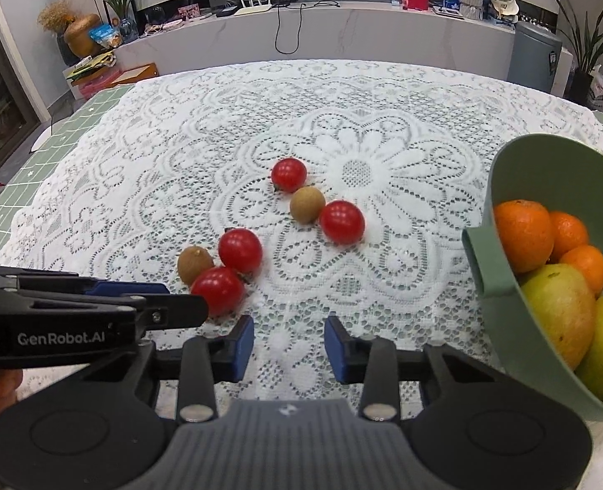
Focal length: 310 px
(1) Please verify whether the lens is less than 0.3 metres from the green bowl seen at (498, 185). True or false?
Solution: True.
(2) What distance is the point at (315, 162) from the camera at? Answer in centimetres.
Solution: 28.5 centimetres.
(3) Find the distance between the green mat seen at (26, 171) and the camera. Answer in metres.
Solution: 0.395 metres.
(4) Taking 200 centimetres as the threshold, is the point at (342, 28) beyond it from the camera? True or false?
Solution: False.
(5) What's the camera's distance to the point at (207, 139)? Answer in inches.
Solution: 13.2 inches.
